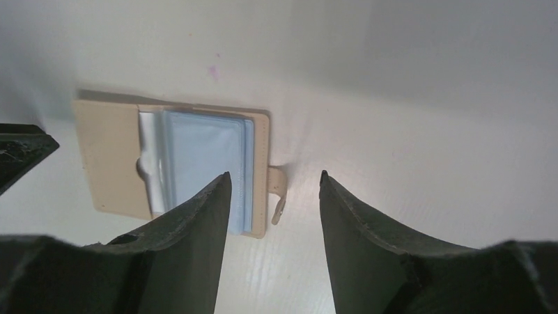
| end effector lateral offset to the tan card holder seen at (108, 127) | 13.5 cm left |
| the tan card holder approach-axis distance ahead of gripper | 8.4 cm |
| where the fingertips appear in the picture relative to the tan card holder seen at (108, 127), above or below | below |
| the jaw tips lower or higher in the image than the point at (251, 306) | higher |
